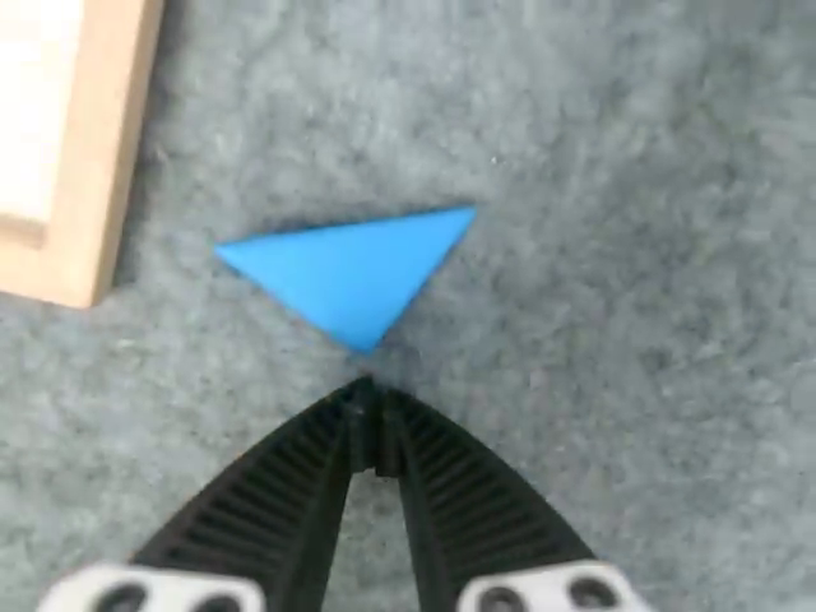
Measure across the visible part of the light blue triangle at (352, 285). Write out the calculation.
Actual size: about 2.4 cm
Opposite edges: (344, 225), (361, 350)
Apparent size = sqrt((361 - 344)^2 + (350 - 225)^2) = 126 px
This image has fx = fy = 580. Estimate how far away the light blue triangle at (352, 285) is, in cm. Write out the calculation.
Depth = focal length * actual size / apparent size = 580 * 2.4 / 126 = 11.0 cm
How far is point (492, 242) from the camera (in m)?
0.116
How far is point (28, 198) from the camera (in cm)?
10.4
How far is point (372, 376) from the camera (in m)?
0.119
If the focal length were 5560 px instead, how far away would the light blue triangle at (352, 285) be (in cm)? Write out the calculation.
Depth = focal length * actual size / apparent size = 5560 * 2.4 / 126 = 105.9 cm
